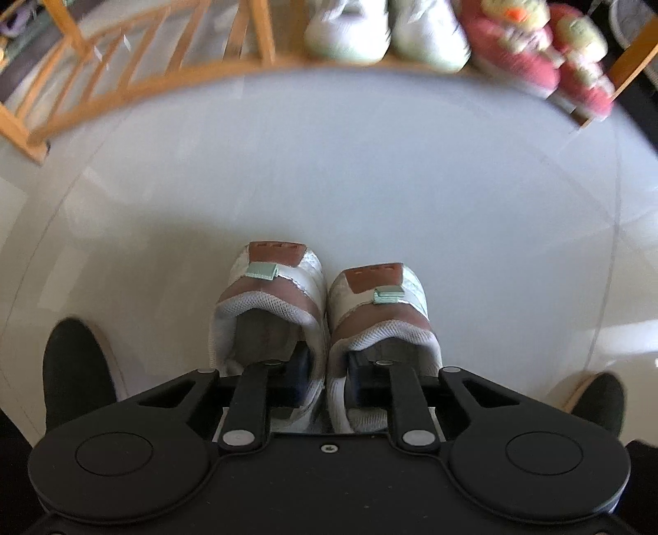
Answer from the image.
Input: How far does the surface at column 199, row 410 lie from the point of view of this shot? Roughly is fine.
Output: It's 7 centimeters away.
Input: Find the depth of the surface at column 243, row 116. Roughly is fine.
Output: About 23 centimeters from the camera.
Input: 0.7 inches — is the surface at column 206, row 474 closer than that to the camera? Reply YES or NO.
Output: NO
